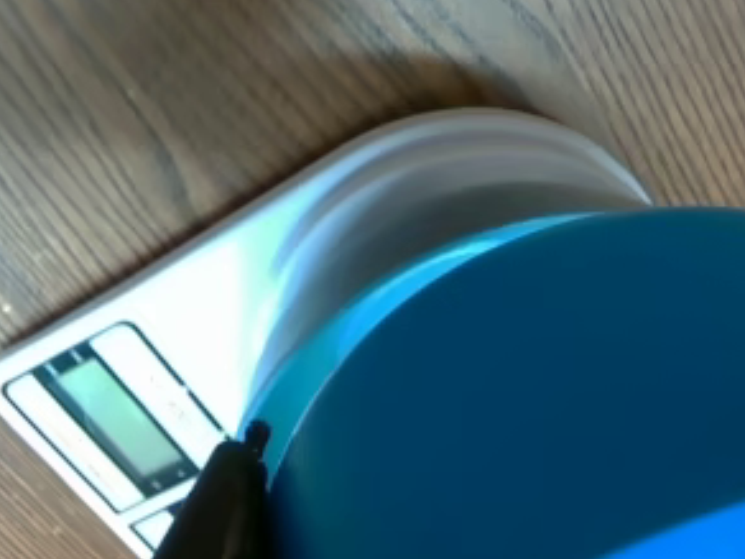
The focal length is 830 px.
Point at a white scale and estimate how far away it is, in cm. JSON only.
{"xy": [126, 389], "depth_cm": 27.8}
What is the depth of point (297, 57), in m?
0.263
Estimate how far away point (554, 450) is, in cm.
6.3
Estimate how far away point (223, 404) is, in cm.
28.0
